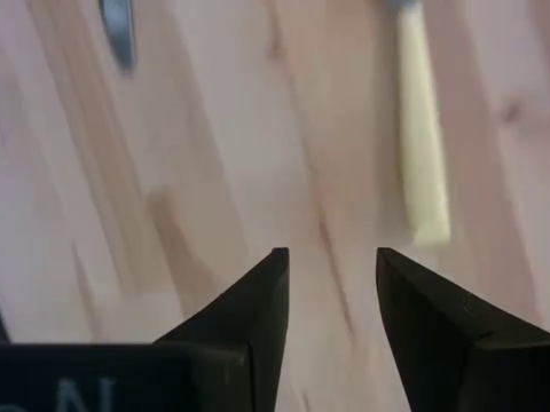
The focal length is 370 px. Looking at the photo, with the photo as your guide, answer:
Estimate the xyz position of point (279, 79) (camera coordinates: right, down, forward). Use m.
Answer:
(0.002, -0.062, 0.183)

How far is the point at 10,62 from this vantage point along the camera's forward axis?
7.85 inches

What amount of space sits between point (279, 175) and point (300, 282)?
0.182ft

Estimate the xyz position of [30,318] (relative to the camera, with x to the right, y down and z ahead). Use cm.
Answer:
(-13.2, 6.1, 21.3)

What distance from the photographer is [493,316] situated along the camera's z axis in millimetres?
65

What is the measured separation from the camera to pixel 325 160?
0.603 ft

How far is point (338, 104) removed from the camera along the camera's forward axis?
0.591 ft

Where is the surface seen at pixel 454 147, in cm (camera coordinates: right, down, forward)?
(8.8, -2.9, 17.5)

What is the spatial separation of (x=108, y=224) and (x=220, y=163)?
0.068 meters

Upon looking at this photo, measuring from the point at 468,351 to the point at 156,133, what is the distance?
174mm

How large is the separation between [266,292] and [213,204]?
0.403 feet

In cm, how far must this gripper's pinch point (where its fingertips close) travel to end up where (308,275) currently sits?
8.4

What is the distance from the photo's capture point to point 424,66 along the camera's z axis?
6.82 inches

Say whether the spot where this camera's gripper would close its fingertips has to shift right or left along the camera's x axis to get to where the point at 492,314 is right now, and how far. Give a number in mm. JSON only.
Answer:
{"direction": "right", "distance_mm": 21}

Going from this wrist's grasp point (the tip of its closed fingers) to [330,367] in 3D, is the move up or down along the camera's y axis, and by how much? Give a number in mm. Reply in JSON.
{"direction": "down", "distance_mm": 67}

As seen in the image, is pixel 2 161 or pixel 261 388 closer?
pixel 261 388

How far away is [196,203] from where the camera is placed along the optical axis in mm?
194

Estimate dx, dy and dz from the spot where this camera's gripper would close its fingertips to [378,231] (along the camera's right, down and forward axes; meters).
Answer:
(0.032, -0.005, 0.076)

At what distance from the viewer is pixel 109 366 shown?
0.036 m

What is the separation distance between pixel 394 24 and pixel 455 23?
0.029 m

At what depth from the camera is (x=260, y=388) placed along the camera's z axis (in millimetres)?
65

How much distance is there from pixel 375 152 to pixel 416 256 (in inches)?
2.22

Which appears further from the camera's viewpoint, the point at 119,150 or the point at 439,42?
the point at 119,150

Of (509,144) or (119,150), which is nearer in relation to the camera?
(509,144)

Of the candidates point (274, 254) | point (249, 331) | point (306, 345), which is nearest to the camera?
point (249, 331)

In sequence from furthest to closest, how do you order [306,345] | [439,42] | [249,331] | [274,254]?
[306,345]
[439,42]
[274,254]
[249,331]

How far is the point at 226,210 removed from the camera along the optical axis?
0.193m
